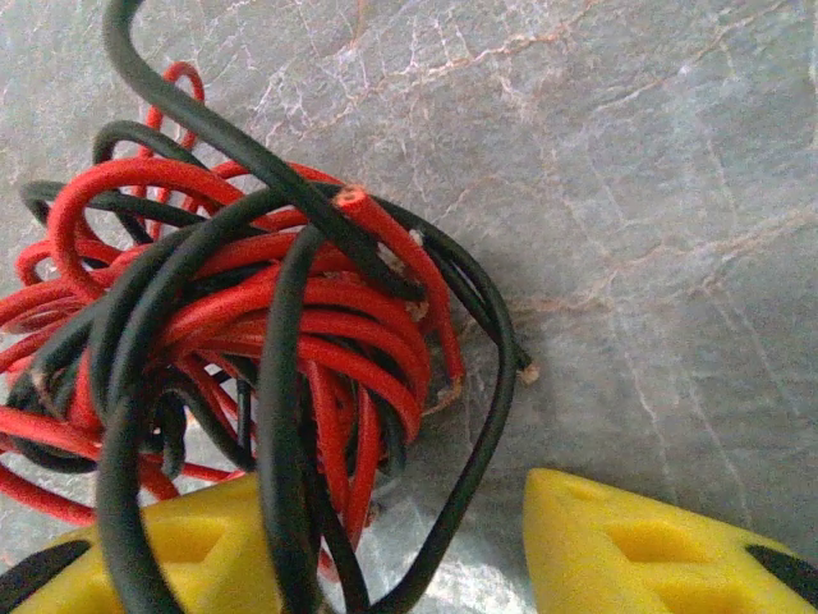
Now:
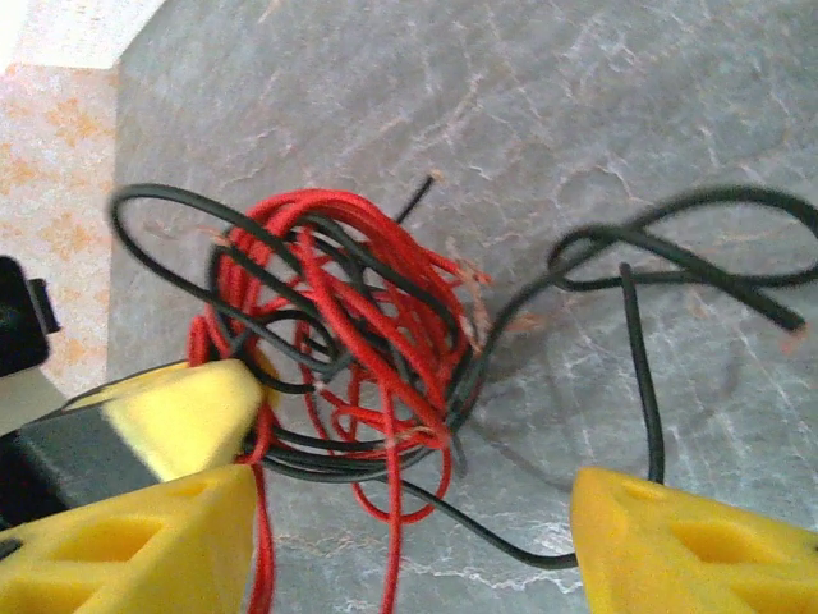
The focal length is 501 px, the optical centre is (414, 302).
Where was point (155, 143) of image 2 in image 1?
out of view
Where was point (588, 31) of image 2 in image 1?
[273, 85]
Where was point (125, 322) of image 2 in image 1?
out of view
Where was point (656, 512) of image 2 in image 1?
on the gripper
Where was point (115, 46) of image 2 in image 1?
out of view
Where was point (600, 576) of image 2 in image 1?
on the gripper
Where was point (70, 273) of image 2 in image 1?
out of view
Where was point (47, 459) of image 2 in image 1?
out of view
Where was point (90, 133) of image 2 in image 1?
out of view
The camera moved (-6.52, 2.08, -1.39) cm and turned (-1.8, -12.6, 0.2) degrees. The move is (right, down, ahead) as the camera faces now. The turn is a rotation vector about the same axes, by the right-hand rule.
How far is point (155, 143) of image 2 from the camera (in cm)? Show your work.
Same point in image 1: out of view, so can't triangulate
Depth ≈ 47.2 cm
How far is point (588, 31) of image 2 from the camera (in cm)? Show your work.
Same point in image 1: (273, 85)
Lens distortion: small
Without the rotation = (273, 85) rotated by (1.8, 12.6, -0.2) degrees = (385, 75)
Parallax in x = 385 − 588 = -203 px
Pixels from centre = 385 − 414 = -29 px
Depth = (focal length × move right − pixels from centre × move ahead) / parallax = (501 × (-6.52) − (-29) × (-1.39)) / (-203) = (-3266.52 − 40.31) / (-203) = -3306.83 / (-203) = 16.3 cm
